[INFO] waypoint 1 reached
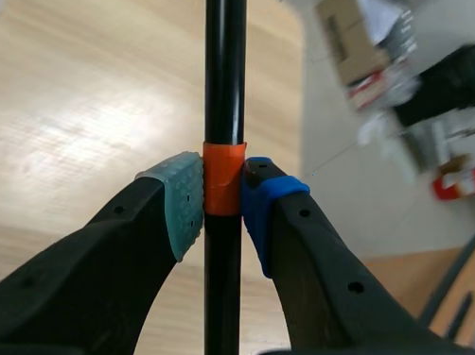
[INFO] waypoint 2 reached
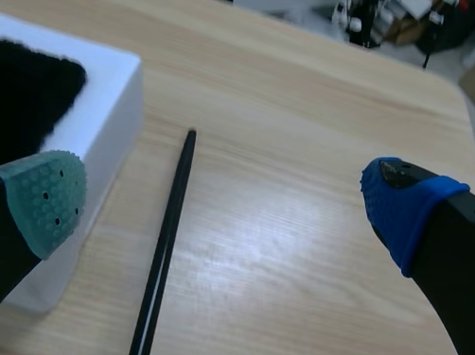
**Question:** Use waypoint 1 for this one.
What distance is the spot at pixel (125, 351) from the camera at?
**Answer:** I'd say 0.088 meters.

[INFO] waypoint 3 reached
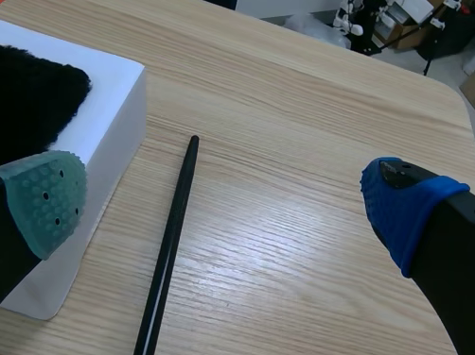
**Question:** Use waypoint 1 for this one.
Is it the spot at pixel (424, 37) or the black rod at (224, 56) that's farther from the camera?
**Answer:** The spot at pixel (424, 37) is further away.

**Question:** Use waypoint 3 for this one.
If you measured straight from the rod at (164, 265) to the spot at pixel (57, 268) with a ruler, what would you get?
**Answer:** The distance is about 0.071 meters.

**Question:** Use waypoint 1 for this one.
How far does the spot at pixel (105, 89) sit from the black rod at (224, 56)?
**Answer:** approx 0.266 meters

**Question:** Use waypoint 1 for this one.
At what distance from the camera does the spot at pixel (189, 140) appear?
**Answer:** It's about 0.386 meters away.

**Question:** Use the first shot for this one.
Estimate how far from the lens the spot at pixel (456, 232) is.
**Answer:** Roughly 2.329 meters from the viewpoint.

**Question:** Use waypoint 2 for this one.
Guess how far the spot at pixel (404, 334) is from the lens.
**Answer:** 0.274 meters.

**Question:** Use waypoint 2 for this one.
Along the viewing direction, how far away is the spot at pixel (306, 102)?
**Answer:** About 0.381 meters.

